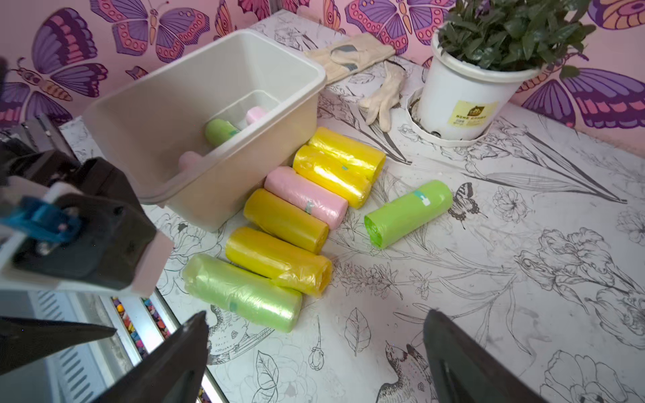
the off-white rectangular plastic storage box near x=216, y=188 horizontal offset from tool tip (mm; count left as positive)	133
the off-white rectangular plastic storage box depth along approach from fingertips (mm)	206
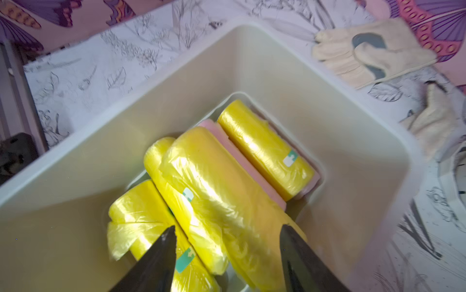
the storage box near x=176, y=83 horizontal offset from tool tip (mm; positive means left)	50
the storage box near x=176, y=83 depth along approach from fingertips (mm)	97
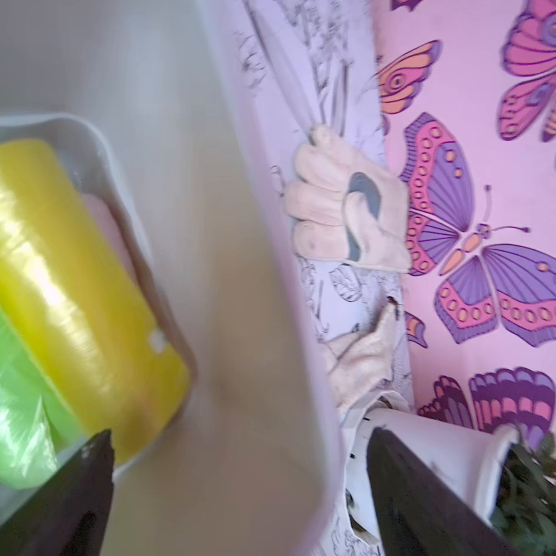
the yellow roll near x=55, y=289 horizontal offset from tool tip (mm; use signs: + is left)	75
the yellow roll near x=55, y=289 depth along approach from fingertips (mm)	45
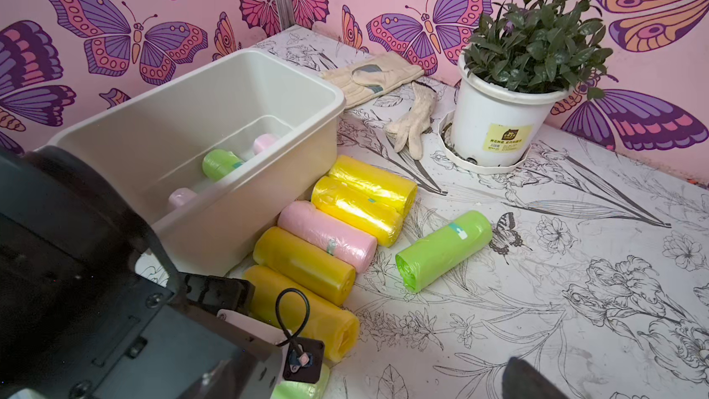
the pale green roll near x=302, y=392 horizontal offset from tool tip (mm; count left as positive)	66
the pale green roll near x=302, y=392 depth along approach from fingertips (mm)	111
